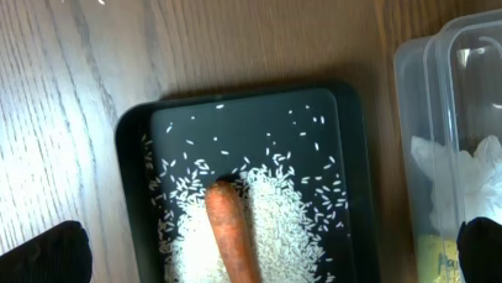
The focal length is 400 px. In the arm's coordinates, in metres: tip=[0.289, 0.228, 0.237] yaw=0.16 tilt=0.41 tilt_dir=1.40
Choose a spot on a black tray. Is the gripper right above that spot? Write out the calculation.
Black tray: at (251, 124)
Going straight down, the gripper lands at: (228, 118)
Gap right in the picture ≈ 0.018 m
Gap up in the picture ≈ -0.005 m
Picture right, in the arm's axes = (cos(yaw), sin(yaw)) = (cos(0.16), sin(0.16)) = (0.987, 0.159)
Picture up, in the arm's axes = (-sin(yaw), cos(yaw)) = (-0.159, 0.987)
Move = gap right × picture right + gap up × picture up = 0.018 × (0.987, 0.159) + (-0.005) × (-0.159, 0.987) = (0.019, -0.002) m
New position = tip + move = (0.289, 0.228) + (0.019, -0.002) = (0.308, 0.226) m
Length of the move = √(0.019² + (-0.002)²) = 0.019 m
Lined up (within 0.02 m)? 0.019 < 0.02, so yes
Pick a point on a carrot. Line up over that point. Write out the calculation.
Carrot: at (223, 205)
Going straight down, the gripper lands at: (228, 118)
Gap right in the picture ≈ -0.005 m
Gap up in the picture ≈ -0.067 m
Picture right, in the arm's axes = (cos(yaw), sin(yaw)) = (cos(0.16), sin(0.16)) = (0.987, 0.159)
Picture up, in the arm's axes = (-sin(yaw), cos(yaw)) = (-0.159, 0.987)
Move = gap right × picture right + gap up × picture up = -0.005 × (0.987, 0.159) + (-0.067) × (-0.159, 0.987) = (0.006, -0.067) m
New position = tip + move = (0.289, 0.228) + (0.006, -0.067) = (0.295, 0.161) m
Length of the move = √(0.006² + (-0.067)²) = 0.067 m
Lined up before moving (within 0.02 m)? 0.067 ≥ 0.02, so no
